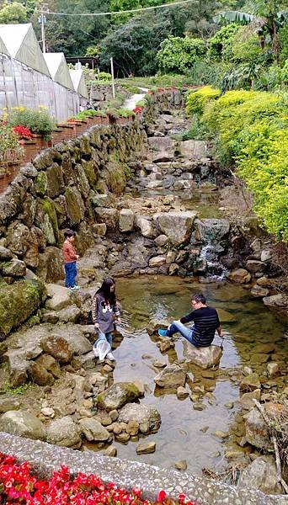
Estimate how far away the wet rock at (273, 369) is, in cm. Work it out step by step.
Edge pixels: (273, 362), (273, 376)
Real size ≈ 27.6 cm
Size in pixels = 376 − 362 = 14 px
Focal length ≈ 420 px
Distance from the camera = focal length × real size / size in pixels = 420 × 27.6 / 14 = 828.0 cm
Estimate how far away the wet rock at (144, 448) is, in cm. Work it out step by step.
Edge pixels: (136, 449), (156, 447)
Real size ≈ 29.7 cm
Size in pixels = √((156 − 136)² + (449 − 447)²) = 20 px
Distance from the camera = focal length × real size / size in pixels = 420 × 29.7 / 20 = 623.7 cm
